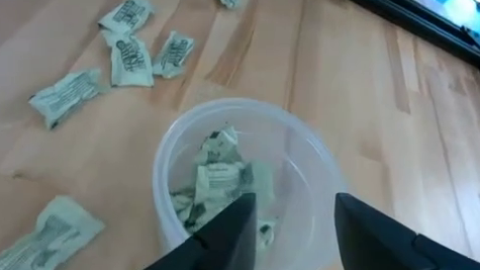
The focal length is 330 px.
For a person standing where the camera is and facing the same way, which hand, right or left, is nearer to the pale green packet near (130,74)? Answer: Left
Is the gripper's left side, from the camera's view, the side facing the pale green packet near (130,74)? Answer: Yes
